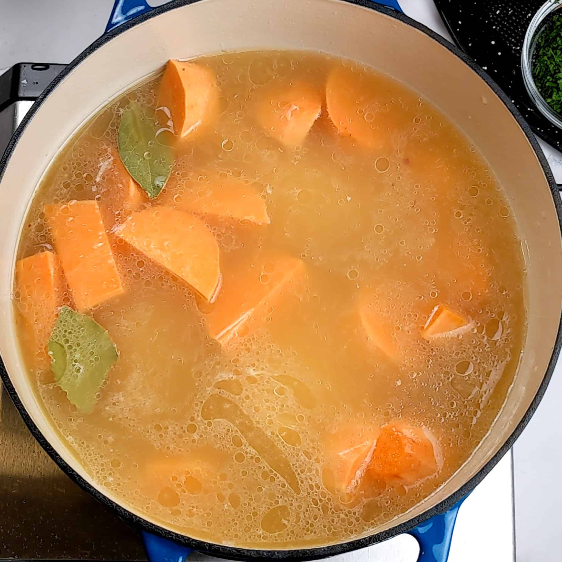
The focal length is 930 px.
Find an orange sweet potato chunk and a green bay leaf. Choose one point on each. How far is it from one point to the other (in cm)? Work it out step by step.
Orange sweet potato chunk: at (39, 301), depth ≈ 43.3 cm
Green bay leaf: at (80, 357), depth ≈ 42.6 cm
Difference in the image plane ≈ 3.3 cm
Depth difference = 43.3 - 42.6 = 0.7 cm
Distance = √(difference in the image plane² + depth difference²) = √(3.3² + 0.7²) = 3.4 cm
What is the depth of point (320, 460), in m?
0.419
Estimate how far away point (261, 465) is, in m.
0.418
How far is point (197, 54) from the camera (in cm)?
47.0
